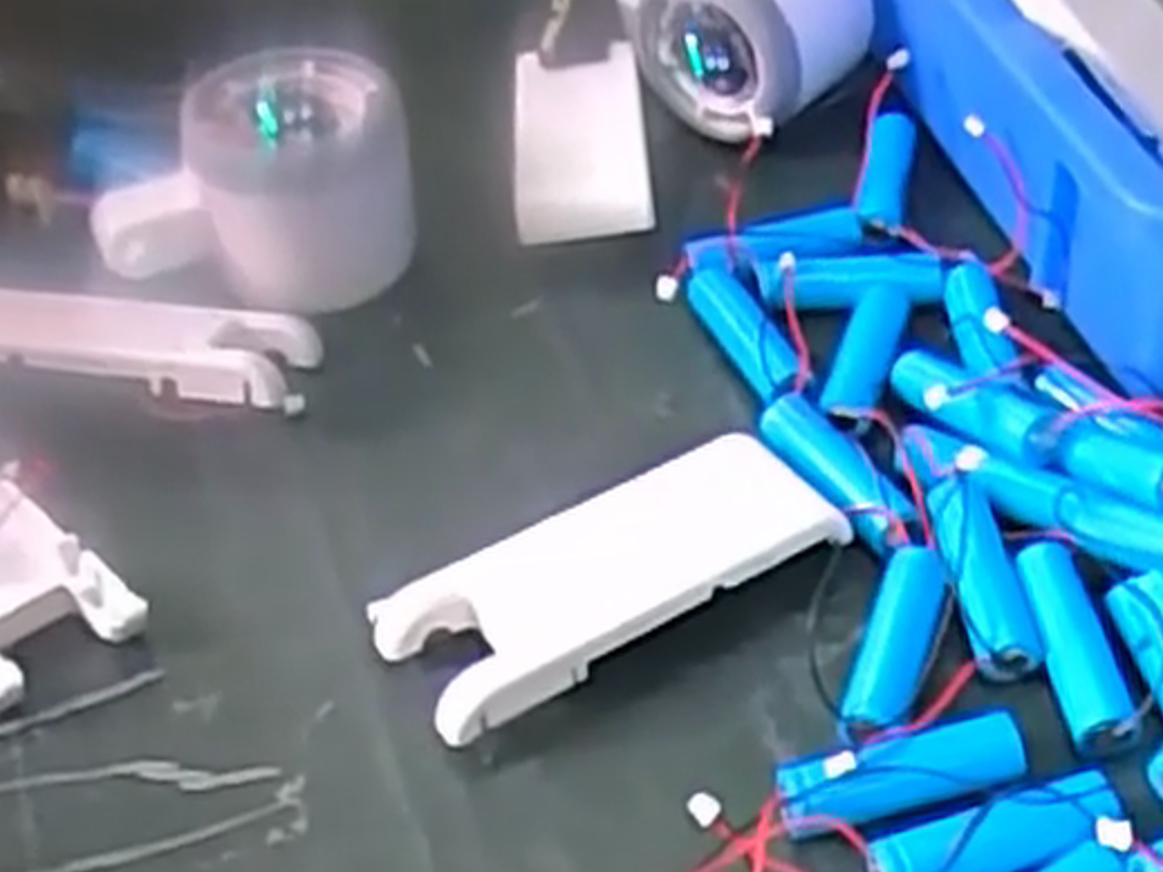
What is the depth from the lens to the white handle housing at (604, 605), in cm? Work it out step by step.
Edges: (388, 663), (777, 456)
True size across the line of sight ≈ 9.9 cm
Size in the image = sqrt((777 - 388)^2 + (663 - 456)^2) = 441 px
Focal length ≈ 1740 px
Distance from the camera = focal length * true size / size in the image = 1740 * 9.9 / 441 = 39.1 cm
